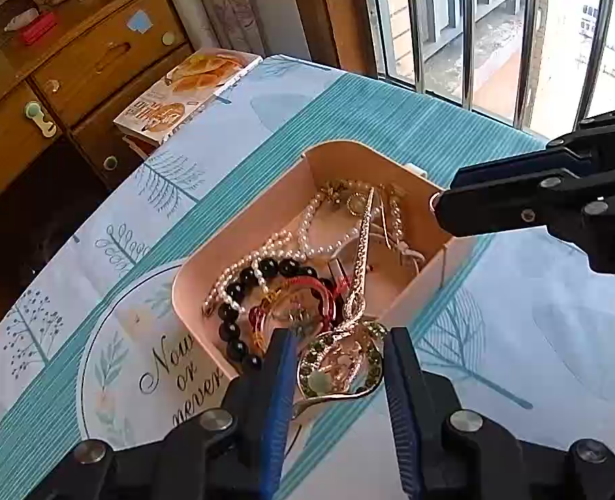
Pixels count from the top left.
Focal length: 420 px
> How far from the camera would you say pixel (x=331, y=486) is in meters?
approx. 0.226 m
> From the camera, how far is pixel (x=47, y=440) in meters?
approx. 0.281 m
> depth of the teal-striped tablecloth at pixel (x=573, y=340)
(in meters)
approx. 0.232 m
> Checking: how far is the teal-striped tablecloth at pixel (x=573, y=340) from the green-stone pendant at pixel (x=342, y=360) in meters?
approx. 0.196 m
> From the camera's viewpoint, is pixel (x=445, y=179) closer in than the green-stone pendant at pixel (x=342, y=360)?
no
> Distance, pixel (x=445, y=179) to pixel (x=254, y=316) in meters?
approx. 0.186 m
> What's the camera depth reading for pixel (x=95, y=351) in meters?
approx. 0.318 m
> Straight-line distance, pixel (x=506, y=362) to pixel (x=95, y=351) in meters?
approx. 0.317 m
